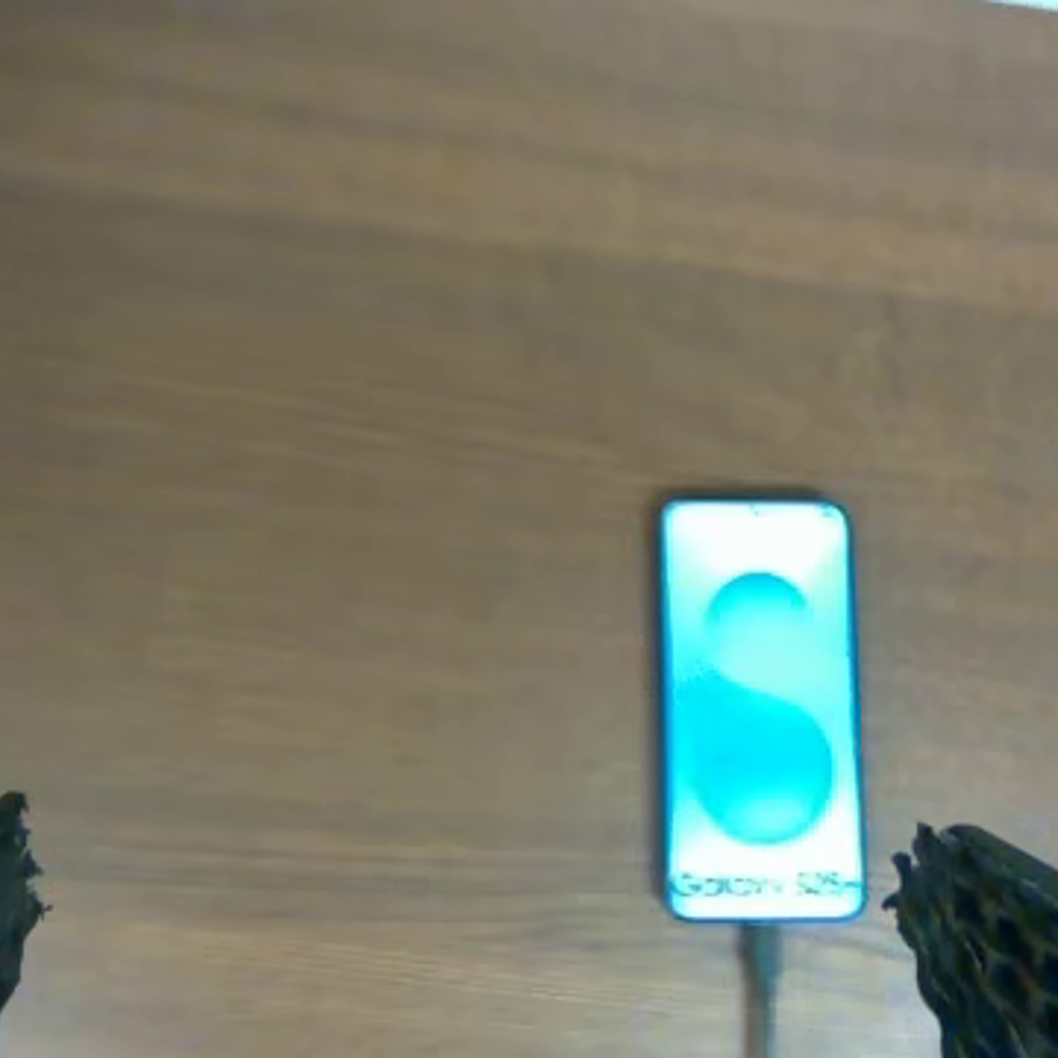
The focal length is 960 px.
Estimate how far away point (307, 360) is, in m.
0.385
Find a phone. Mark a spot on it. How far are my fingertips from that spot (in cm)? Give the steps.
Where the fingertips would meet: pixel (477, 868), depth ≈ 9.5 cm
Phone: pixel (762, 765), depth ≈ 36.2 cm
Forward = object depth − fingertip depth = 36.2 − 9.5 = 26.7 cm
Right of the fingertips ≈ 10.6 cm
Down from the fingertips ≈ 5.5 cm
Total distance = √(forward² + right² + down²) = √(26.7² + 10.6² + 5.5²) = 29.2 cm
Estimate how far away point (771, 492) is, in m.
0.388
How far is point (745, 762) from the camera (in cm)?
36.2
